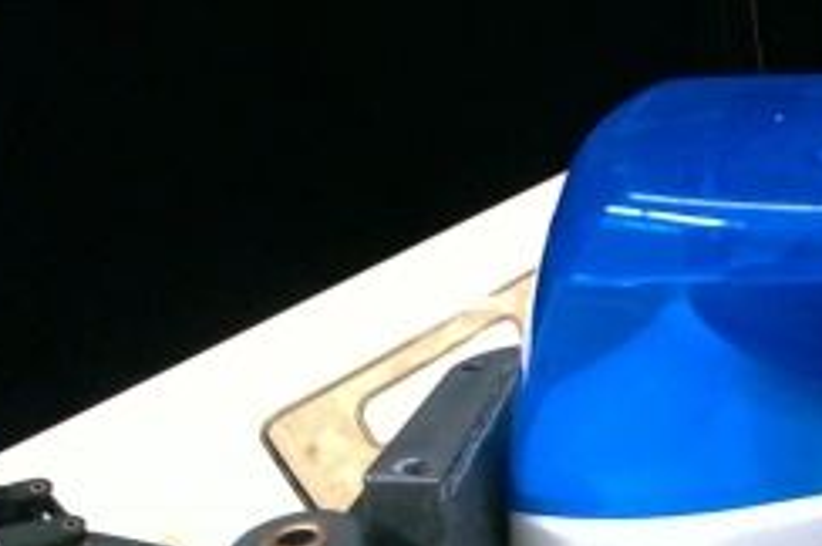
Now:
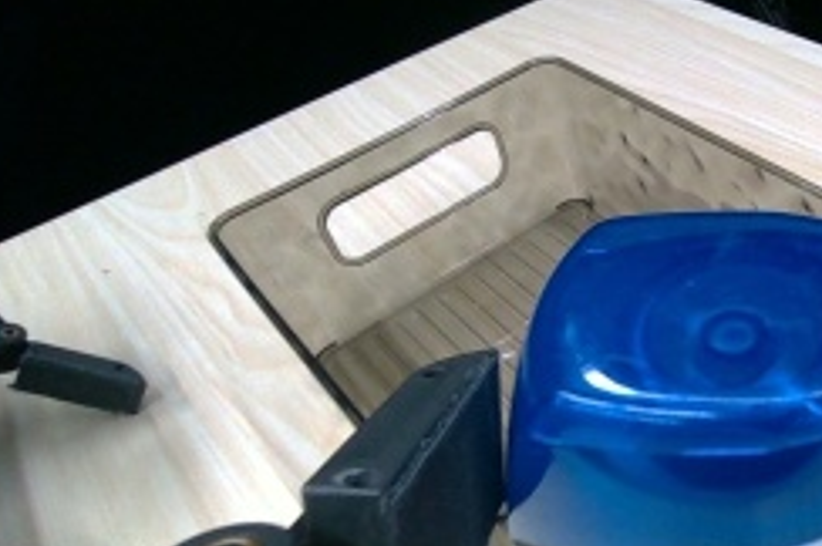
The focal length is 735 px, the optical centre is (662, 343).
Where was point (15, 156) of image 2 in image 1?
[71, 326]
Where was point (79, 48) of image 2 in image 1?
[138, 229]
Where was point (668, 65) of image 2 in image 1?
hidden
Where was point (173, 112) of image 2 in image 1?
[216, 279]
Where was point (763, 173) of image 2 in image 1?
hidden
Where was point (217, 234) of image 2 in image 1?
[268, 429]
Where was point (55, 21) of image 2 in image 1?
[120, 207]
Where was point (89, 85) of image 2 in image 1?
[143, 260]
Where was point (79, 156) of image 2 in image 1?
[128, 323]
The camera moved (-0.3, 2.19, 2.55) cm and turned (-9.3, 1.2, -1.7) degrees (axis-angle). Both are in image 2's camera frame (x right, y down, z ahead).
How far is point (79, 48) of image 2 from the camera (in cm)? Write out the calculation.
Match in image 1: (138, 229)
Lens distortion: small
With the camera's turn undone = (138, 229) rotated by (9.3, -1.2, 1.7) degrees = (97, 83)
Disparity in y = 83 − 48 = 35 px
Pixels from centre = 83 − 343 = -260 px
Depth = (focal length × move down − pixels from centre × move ahead) ÷ disparity = (735 × 2.19 − (-260) × 2.55) ÷ 35 = (1609.65 − (-663)) ÷ 35 = 2272.65 ÷ 35 = 64.9 cm
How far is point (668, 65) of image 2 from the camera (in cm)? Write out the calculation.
Match in image 1: hidden, so can't triangulate
Estimated depth ≈ 45.1 cm
